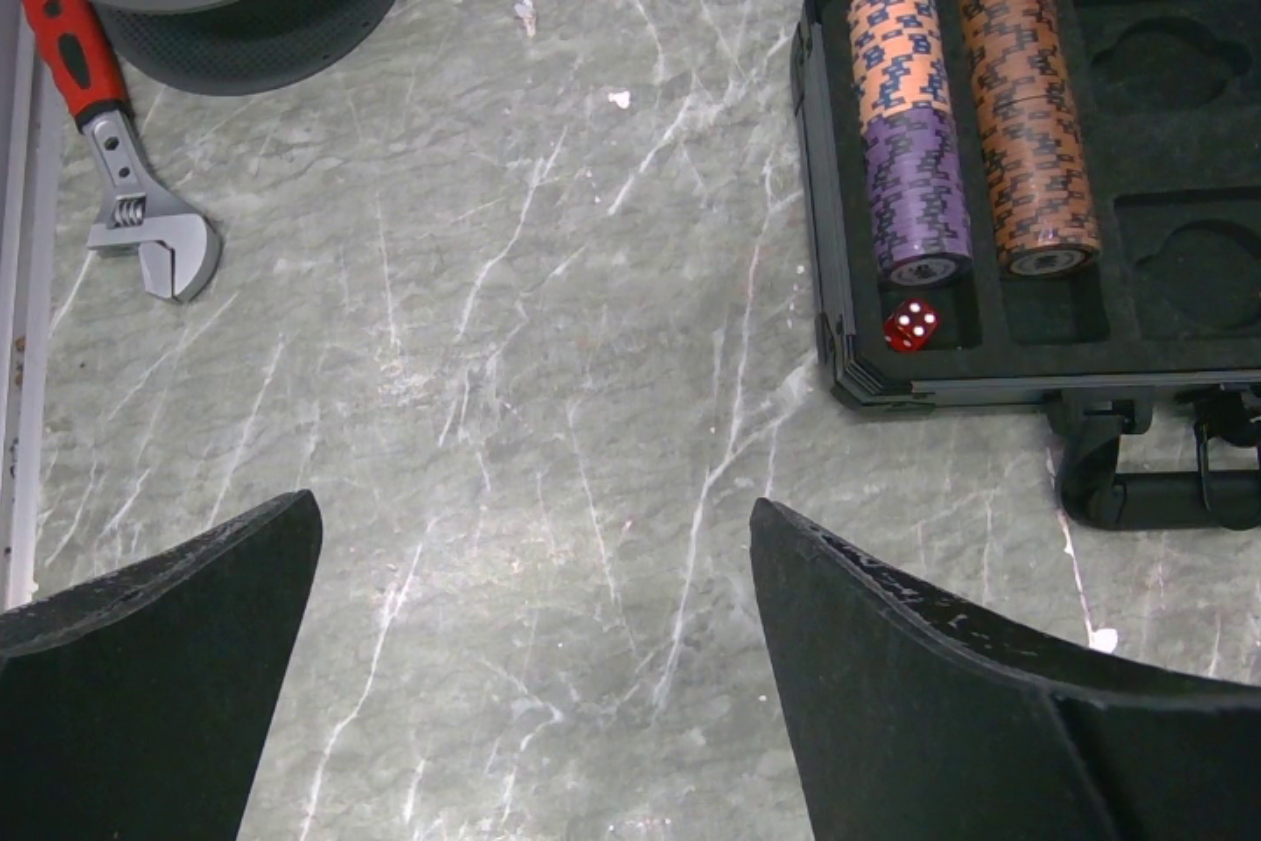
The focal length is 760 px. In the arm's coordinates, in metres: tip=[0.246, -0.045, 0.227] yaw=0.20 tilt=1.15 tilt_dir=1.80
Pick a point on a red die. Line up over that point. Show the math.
Red die: at (911, 323)
Where the gripper would land: (572, 580)
Offset right in the image ≈ 0.148 m
Offset up in the image ≈ 0.108 m
Image right, in the arm's axes = (cos(yaw), sin(yaw)) = (cos(0.20), sin(0.20)) = (0.980, 0.199)
Image up, in the arm's axes = (-sin(yaw), cos(yaw)) = (-0.199, 0.980)
Move = offset right · image right + offset up · image up = 0.148 · (0.980, 0.199) + 0.108 · (-0.199, 0.980) = (0.124, 0.135) m
Goal = tip + move = (0.246, -0.045) + (0.124, 0.135) = (0.370, 0.090) m
Length of the move = √(0.124² + 0.135²) = 0.183 m
Lined up before the move (within 0.02 m)? 0.183 ≥ 0.02, so no
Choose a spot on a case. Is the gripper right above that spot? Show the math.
Case: at (1165, 328)
Where the gripper would land: (572, 580)
Offset right in the image ≈ 0.256 m
Offset up in the image ≈ 0.105 m
Image right, in the arm's axes = (cos(yaw), sin(yaw)) = (cos(0.20), sin(0.20)) = (0.980, 0.199)
Image up, in the arm's axes = (-sin(yaw), cos(yaw)) = (-0.199, 0.980)
Move = offset right · image right + offset up · image up = 0.256 · (0.980, 0.199) + 0.105 · (-0.199, 0.980) = (0.230, 0.154) m
Goal = tip + move = (0.246, -0.045) + (0.230, 0.154) = (0.476, 0.109) m
Length of the move = √(0.230² + 0.154²) = 0.277 m
Lined up (within 0.02 m)? 0.277 ≥ 0.02, so no
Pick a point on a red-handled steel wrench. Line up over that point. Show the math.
Red-handled steel wrench: at (147, 223)
Where the gripper would land: (572, 580)
Offset right in the image ≈ -0.228 m
Offset up in the image ≈ 0.182 m
Image right, in the arm's axes = (cos(yaw), sin(yaw)) = (cos(0.20), sin(0.20)) = (0.980, 0.199)
Image up, in the arm's axes = (-sin(yaw), cos(yaw)) = (-0.199, 0.980)
Move = offset right · image right + offset up · image up = -0.228 · (0.980, 0.199) + 0.182 · (-0.199, 0.980) = (-0.260, 0.133) m
Goal = tip + move = (0.246, -0.045) + (-0.260, 0.133) = (-0.014, 0.088) m
Length of the move = √((-0.260)² + 0.133²) = 0.292 m
Lined up before the move (within 0.02 m)? 0.292 ≥ 0.02, so no
